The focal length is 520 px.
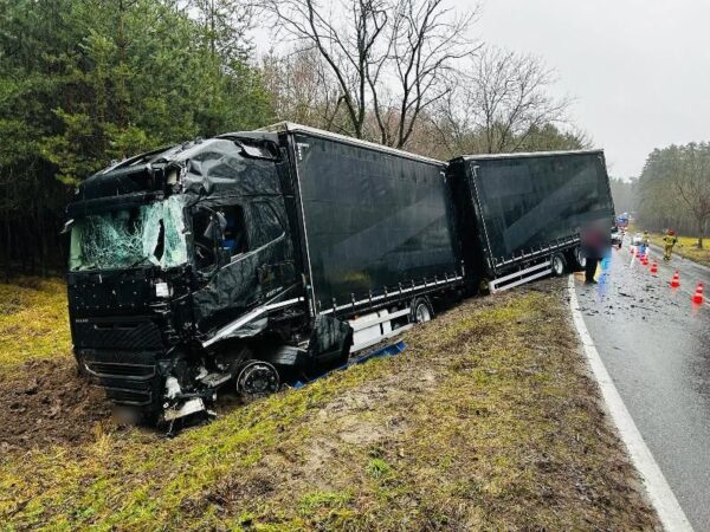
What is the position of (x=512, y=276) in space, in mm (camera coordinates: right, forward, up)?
(4251, 13906, -271)

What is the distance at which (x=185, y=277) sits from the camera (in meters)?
5.95

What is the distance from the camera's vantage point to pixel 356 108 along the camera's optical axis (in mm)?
23703

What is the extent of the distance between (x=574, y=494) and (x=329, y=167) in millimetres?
5899

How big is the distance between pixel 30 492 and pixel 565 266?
639 inches

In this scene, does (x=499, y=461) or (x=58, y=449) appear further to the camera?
(x=58, y=449)

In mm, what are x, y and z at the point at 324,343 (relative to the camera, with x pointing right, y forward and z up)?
(-447, 7652, -1148)

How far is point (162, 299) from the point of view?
5.81 meters

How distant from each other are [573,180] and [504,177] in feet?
14.4

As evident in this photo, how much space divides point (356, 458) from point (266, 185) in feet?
14.6

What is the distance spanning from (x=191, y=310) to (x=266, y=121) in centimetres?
1483

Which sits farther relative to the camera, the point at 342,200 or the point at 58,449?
the point at 342,200

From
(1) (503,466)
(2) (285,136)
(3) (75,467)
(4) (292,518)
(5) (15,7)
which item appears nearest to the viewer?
(4) (292,518)

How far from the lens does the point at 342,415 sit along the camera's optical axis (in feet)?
15.0

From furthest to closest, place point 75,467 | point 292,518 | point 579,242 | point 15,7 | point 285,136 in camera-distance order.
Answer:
point 579,242, point 15,7, point 285,136, point 75,467, point 292,518

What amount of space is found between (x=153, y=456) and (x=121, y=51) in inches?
488

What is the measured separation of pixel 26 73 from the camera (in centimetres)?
1495

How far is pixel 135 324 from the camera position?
19.6 ft

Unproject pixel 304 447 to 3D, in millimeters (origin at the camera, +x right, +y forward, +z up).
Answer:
(-377, 3877, -1363)

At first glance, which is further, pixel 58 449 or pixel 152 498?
pixel 58 449

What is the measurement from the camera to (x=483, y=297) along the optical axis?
1285 centimetres

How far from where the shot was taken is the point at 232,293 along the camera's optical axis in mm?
6449

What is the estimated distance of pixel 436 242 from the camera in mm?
11445
